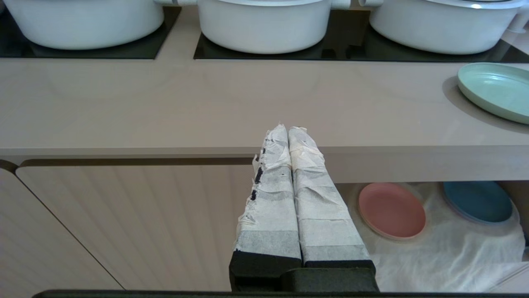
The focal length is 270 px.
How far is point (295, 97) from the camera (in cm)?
49.5
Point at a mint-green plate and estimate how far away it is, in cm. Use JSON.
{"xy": [494, 92], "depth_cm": 53.1}
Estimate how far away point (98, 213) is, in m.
0.492
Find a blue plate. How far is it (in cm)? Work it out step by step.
Location: (477, 202)
Opposite edges: (447, 202), (511, 202)
Span in the image = 511 - 447 = 64 px
Actual span ≈ 19.2 cm
Depth = focal length × actual span / span in the image = 270 × 19.2 / 64 = 81.0 cm
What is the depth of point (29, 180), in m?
0.428
